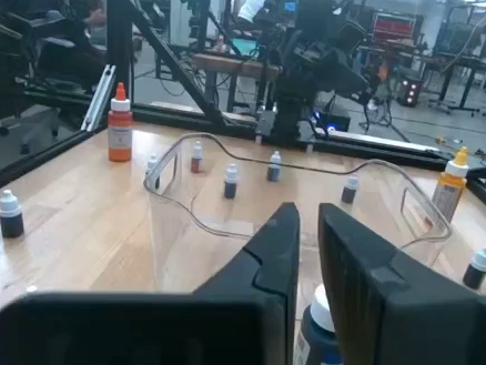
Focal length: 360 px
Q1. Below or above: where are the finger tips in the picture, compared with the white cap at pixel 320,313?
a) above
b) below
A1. a) above

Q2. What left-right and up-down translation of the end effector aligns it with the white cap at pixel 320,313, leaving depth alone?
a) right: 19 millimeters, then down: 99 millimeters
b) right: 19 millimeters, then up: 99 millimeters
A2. a) right: 19 millimeters, then down: 99 millimeters

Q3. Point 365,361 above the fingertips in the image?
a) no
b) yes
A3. a) no

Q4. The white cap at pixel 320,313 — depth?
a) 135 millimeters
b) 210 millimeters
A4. b) 210 millimeters

